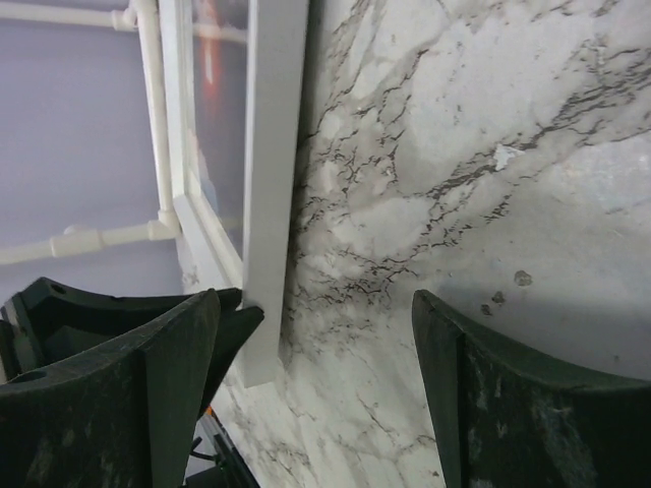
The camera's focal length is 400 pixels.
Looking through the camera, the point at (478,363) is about 8.3 cm away.
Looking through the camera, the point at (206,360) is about 13.6 cm away.
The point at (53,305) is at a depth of 19.6 cm.
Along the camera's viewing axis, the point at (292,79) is 20.9 cm out.
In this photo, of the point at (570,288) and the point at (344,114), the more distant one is the point at (344,114).
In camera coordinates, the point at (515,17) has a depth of 11.0 cm.
